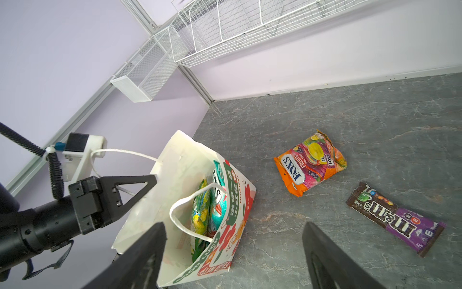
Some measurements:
Suppose the frame gets spun around a half turn. Would the purple packet at (408, 225) then be to the right or left of the green snack packet at (199, 216)?
left
Does moving the purple packet at (408, 225) a short way to the left in the image take it farther from the green snack packet at (199, 216)?
no
